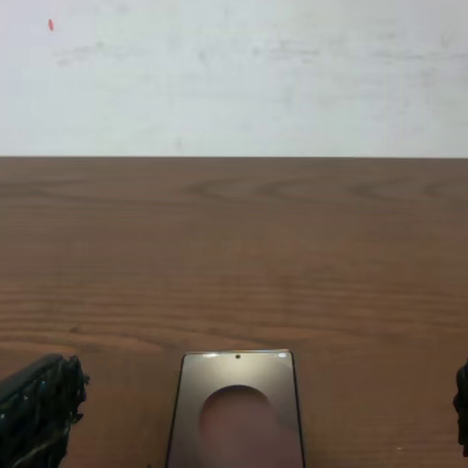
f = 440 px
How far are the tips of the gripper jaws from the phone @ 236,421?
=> about 188 millimeters
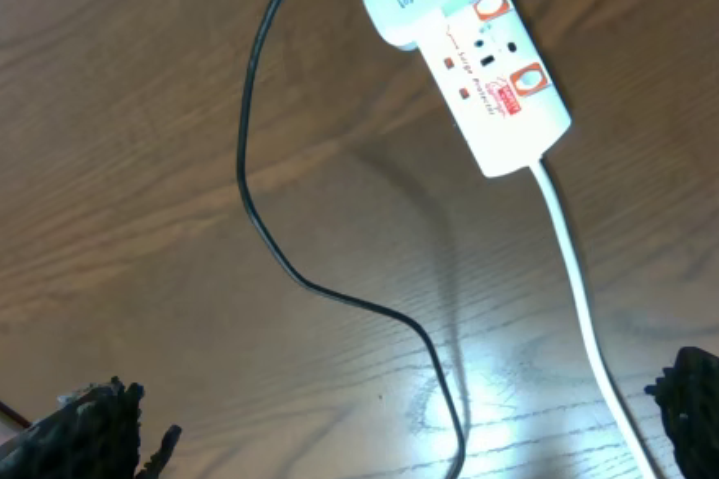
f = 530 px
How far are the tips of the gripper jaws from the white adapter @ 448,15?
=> about 279 millimeters
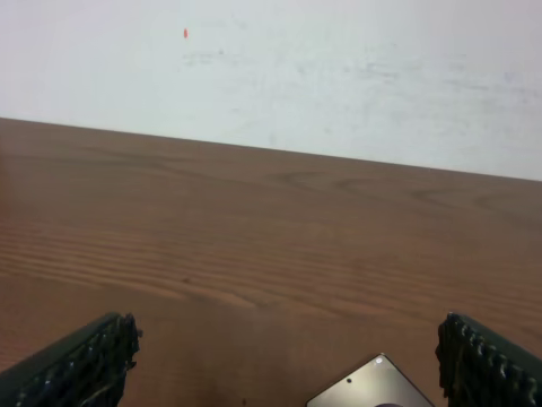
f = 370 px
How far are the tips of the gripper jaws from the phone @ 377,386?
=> about 198 millimeters
